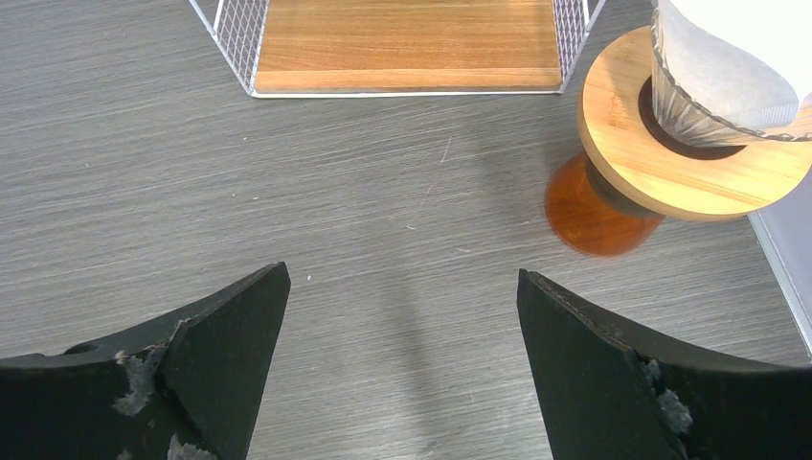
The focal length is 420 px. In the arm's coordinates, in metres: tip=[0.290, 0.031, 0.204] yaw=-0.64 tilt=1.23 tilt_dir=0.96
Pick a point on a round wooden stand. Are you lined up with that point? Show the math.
Round wooden stand: at (678, 186)
Spot straight below the gripper: (424, 335)
Gap right in the image ≈ 0.136 m
Gap up in the image ≈ 0.057 m
Image right, in the arm's axes = (cos(yaw), sin(yaw)) = (cos(-0.64), sin(-0.64)) = (0.802, -0.597)
Image up, in the arm's axes = (-sin(yaw), cos(yaw)) = (0.597, 0.802)
Move = gap right · image right + gap up · image up = 0.136 · (0.802, -0.597) + 0.057 · (0.597, 0.802) = (0.143, -0.035) m
Goal = tip + move = (0.290, 0.031) + (0.143, -0.035) = (0.433, -0.004) m
Distance to move = √(0.143² + (-0.035)²) = 0.147 m
Lined up (within 0.02 m)? 0.147 ≥ 0.02, so no
